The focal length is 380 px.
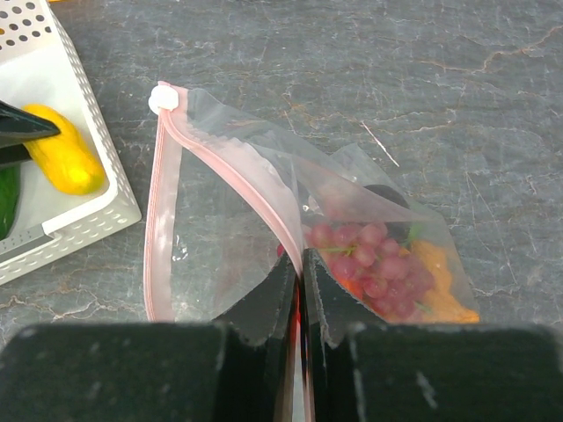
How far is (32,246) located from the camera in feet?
1.040

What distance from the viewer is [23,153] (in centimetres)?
37.6

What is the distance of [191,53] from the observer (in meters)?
0.473

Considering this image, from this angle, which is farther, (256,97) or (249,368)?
(256,97)

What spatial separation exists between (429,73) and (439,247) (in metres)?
0.219

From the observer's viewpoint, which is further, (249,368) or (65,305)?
(65,305)

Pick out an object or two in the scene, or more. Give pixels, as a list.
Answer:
- white slider (163, 97)

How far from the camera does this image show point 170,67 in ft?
1.530

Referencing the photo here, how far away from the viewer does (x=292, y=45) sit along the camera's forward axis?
0.472 m

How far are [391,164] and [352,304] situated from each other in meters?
0.346

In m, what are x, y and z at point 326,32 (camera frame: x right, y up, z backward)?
(0.058, 0.227, -0.478)

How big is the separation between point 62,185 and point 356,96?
32.4cm

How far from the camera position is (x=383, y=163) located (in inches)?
16.19

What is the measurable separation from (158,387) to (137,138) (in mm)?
439

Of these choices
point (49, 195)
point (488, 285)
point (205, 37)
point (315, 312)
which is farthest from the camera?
point (205, 37)

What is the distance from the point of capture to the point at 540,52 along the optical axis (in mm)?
459

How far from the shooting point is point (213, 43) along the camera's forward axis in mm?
477

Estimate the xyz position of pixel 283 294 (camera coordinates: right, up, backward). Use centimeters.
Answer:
(0.1, -2.1, -9.6)
